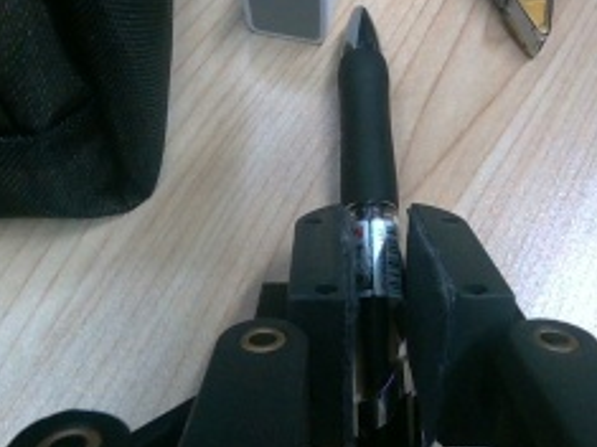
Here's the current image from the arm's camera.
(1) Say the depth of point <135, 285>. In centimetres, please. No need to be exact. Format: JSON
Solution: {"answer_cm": 12}
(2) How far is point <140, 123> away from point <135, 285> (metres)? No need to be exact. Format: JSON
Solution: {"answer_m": 0.03}
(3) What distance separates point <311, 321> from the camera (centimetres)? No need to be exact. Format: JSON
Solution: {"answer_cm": 8}
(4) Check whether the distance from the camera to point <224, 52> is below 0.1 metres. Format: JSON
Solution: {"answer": false}
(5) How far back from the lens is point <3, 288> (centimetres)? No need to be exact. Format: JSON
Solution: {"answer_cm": 12}
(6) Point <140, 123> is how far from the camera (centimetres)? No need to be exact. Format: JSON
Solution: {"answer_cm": 10}
